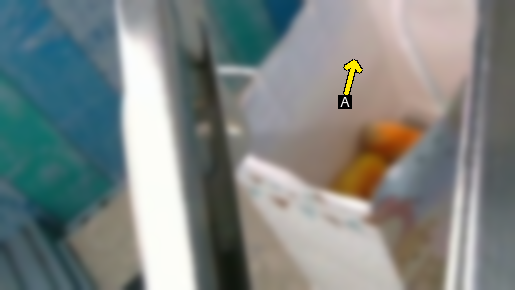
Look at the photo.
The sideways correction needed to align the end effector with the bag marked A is 7 mm right.
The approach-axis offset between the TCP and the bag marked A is 359 mm.
